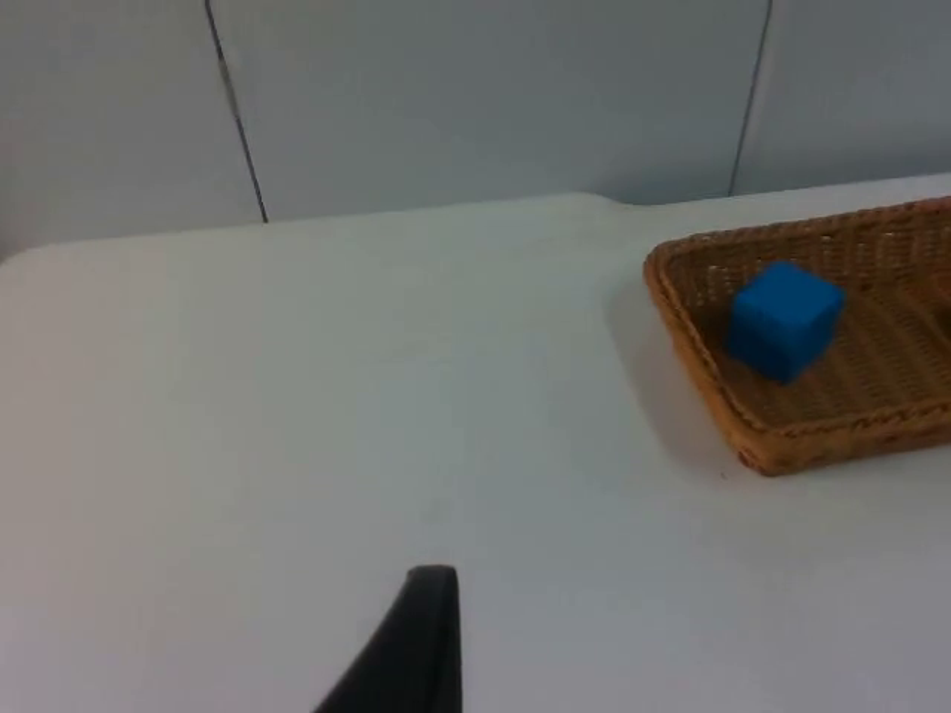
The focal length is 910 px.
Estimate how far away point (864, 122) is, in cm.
75.9
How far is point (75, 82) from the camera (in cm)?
63.0
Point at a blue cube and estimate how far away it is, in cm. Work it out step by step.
Location: (783, 318)
Edge pixels: (756, 371), (808, 271)
Span in pixels = √((808 − 756)² + (371 − 271)²) = 113 px
Actual span ≈ 7.2 cm
Distance = focal length × actual span ÷ span in pixels = 910 × 7.2 ÷ 113 = 58.0 cm
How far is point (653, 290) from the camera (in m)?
0.595
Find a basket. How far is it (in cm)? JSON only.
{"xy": [774, 431], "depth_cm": 50.7}
